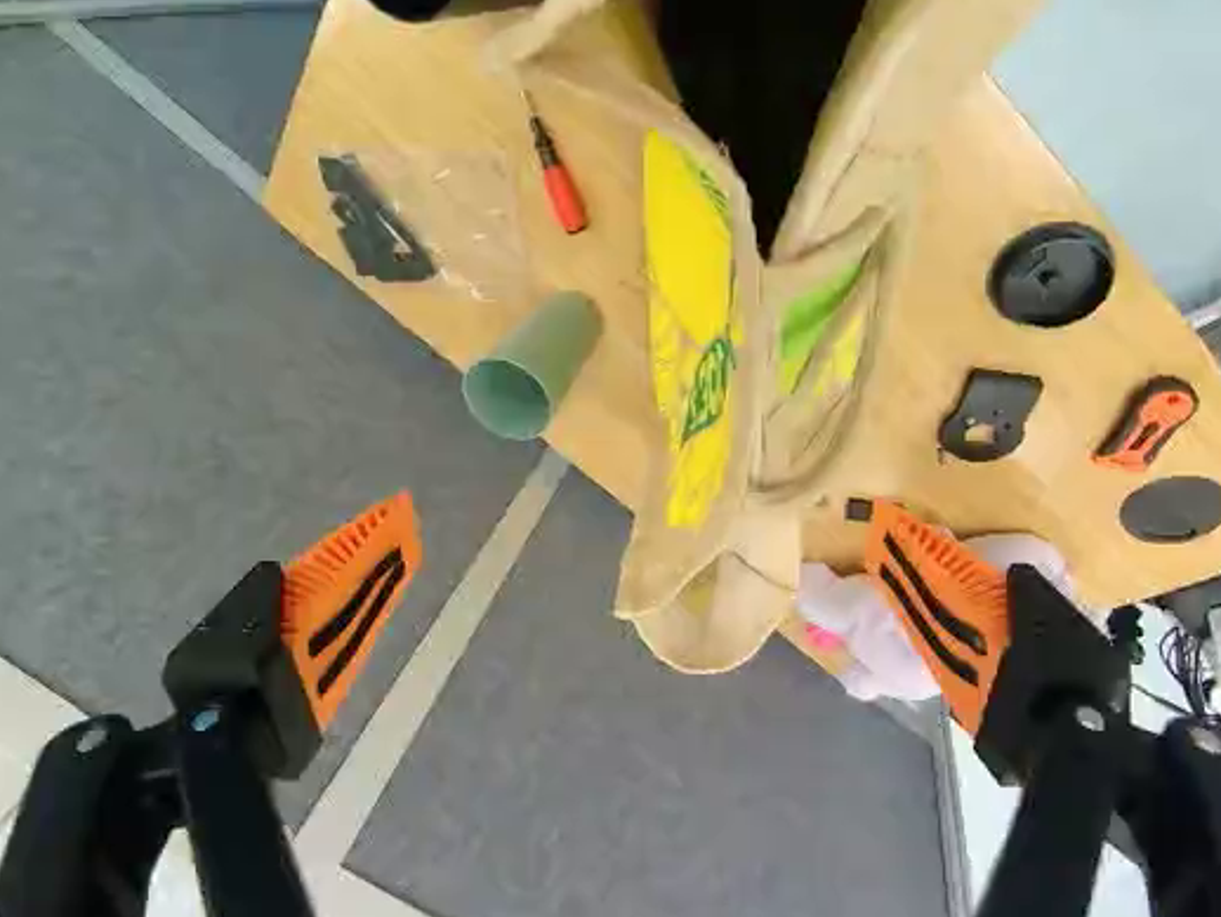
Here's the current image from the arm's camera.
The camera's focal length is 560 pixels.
sensor-to-screwdriver at pixel column 557, row 180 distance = 549 mm.
the green cup at pixel column 531, row 364 span across = 74 mm.
object length the green cup at pixel column 531, row 364 = 173 mm.
Distance (the bag at pixel column 698, row 326, the screwdriver at pixel column 557, row 180) = 221 mm.
